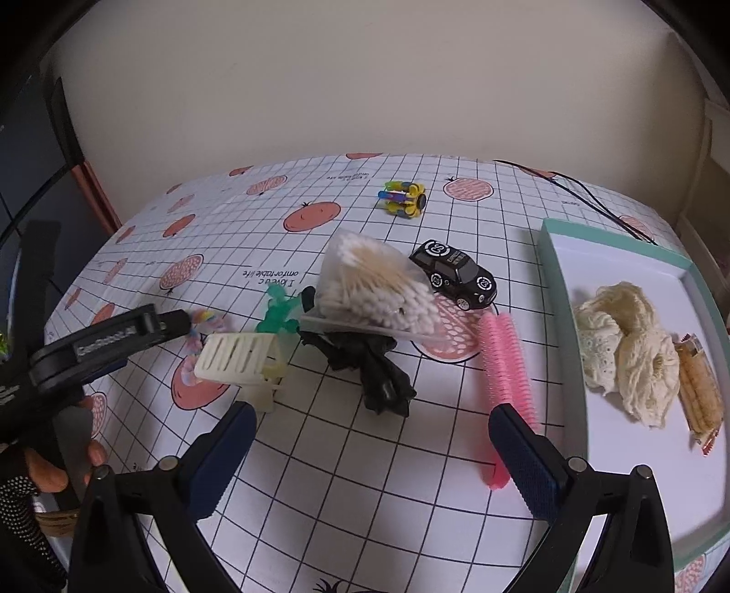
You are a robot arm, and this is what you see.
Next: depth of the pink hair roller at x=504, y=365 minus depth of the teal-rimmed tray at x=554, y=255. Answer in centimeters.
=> About -3.8 centimeters.
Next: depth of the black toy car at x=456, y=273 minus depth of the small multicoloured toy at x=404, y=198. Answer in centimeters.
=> About -6.7 centimeters.
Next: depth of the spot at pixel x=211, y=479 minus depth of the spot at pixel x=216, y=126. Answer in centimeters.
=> About -42.1 centimeters.
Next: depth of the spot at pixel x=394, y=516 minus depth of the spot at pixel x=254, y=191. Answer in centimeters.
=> About -28.5 centimeters.
